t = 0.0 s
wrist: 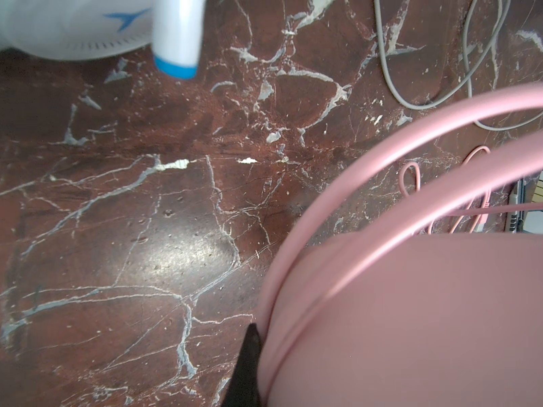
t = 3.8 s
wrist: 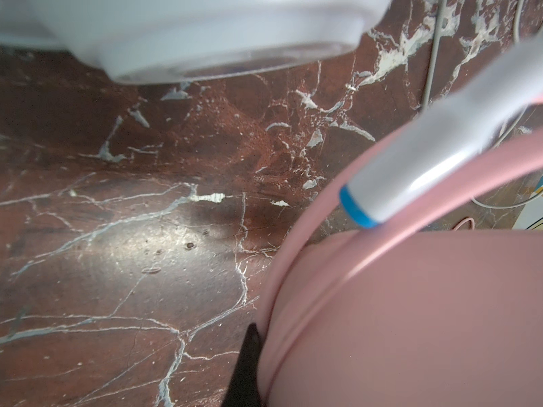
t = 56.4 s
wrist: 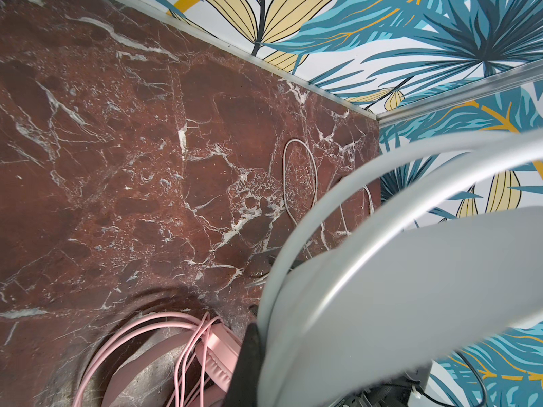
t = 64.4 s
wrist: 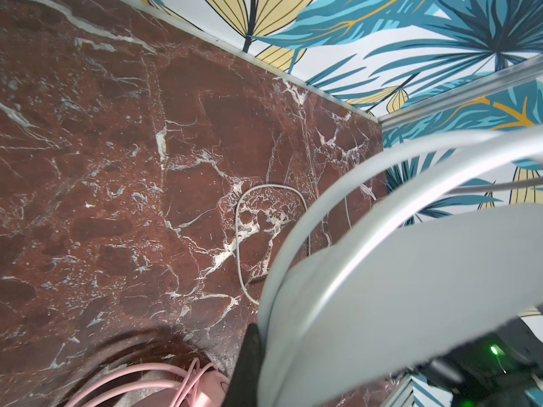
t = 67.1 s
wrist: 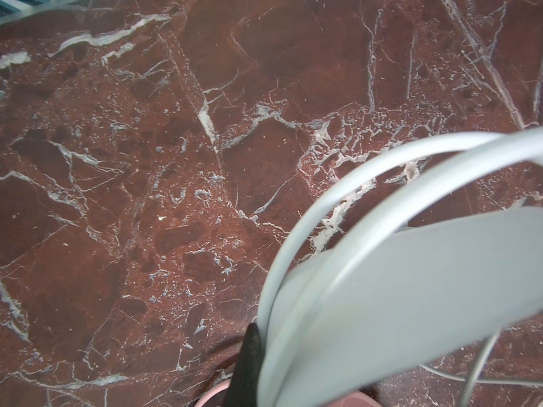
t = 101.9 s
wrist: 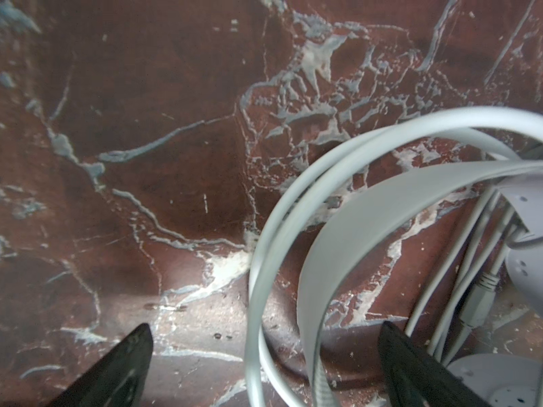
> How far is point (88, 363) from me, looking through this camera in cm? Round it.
11 cm
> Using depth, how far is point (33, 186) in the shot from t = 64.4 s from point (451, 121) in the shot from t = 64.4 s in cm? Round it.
85 cm
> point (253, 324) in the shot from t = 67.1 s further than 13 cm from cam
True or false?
False
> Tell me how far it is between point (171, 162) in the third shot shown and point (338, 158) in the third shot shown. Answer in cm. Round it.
43 cm
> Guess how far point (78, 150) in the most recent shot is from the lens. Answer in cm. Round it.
9 cm
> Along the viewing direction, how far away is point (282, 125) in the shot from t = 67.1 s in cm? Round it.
24 cm
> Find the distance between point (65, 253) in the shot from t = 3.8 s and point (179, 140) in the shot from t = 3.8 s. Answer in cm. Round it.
8 cm
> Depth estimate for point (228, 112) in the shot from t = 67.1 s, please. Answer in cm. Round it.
24 cm
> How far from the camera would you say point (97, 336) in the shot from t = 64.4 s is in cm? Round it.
23 cm
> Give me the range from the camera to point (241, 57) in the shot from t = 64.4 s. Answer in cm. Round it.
39 cm
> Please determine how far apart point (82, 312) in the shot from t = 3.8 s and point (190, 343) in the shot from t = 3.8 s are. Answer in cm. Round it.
8 cm
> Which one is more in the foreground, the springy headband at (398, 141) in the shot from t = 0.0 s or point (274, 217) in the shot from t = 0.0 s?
The springy headband at (398, 141) in the shot from t = 0.0 s
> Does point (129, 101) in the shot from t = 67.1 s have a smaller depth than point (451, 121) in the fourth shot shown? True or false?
True
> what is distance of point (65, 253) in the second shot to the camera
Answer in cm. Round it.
11 cm
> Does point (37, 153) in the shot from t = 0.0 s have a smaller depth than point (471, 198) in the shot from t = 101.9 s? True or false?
True
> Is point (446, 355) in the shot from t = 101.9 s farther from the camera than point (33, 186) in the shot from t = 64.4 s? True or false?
False
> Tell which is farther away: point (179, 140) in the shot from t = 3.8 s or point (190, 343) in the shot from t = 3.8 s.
Point (190, 343) in the shot from t = 3.8 s
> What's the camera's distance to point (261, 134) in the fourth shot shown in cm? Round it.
40 cm
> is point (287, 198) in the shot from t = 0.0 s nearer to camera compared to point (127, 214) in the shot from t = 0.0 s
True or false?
False
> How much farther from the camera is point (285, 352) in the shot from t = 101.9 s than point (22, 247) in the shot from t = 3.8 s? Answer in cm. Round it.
3 cm
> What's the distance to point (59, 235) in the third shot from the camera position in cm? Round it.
26 cm
